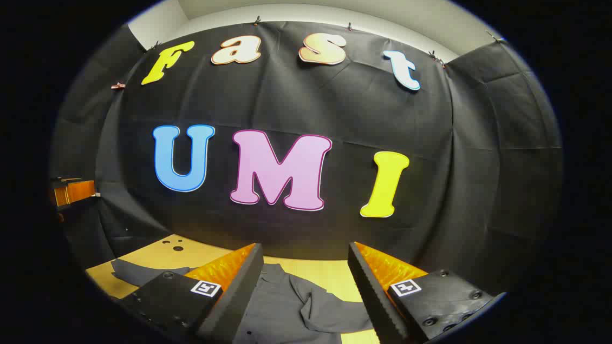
Q: distance between point (x=240, y=168) and point (x=355, y=180) in millimeters? No need to be exact. Format: JSON
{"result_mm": 350}
Q: distance between point (x=203, y=196) and point (x=397, y=180) in millimeters? No need to be exact. Format: JSON
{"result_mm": 646}
Q: distance between point (x=429, y=166) and point (x=277, y=92) in millimeters? No need to be exact. Format: JSON
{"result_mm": 557}
Looking at this photo, what's the depth of point (x=277, y=92) in millimeters? No need to be exact. Format: JSON
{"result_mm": 424}
Depth to point (x=240, y=168), please. In millimeters, please. No need to be exact. Format: JSON
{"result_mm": 494}
the camera and point (x=429, y=166) less than 300 millimetres apart? Format: JSON
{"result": false}
How far back from the lens is point (x=397, y=180) in millimeters? No need to be exact. Format: JSON
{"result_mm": 505}
